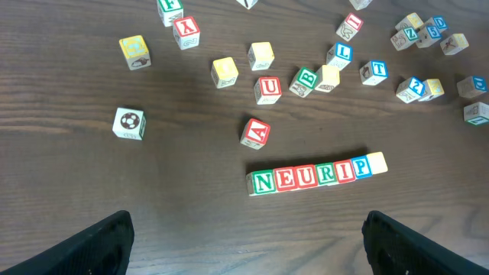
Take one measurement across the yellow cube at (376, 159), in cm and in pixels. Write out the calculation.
Real span ≈ 3.1 cm
Opposite edges: (374, 152), (381, 173)
Span in the image = √((381 - 374)² + (173 - 152)²) = 22 px
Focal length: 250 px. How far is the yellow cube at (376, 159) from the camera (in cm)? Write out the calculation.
Distance = focal length × real span / span in the image = 250 × 3.1 / 22 = 35.2 cm
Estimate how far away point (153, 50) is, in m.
0.366
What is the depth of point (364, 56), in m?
0.465
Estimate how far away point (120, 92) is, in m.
0.336
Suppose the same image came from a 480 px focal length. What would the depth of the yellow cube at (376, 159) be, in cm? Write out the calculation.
Distance = focal length × real span / span in the image = 480 × 3.1 / 22 = 67.6 cm
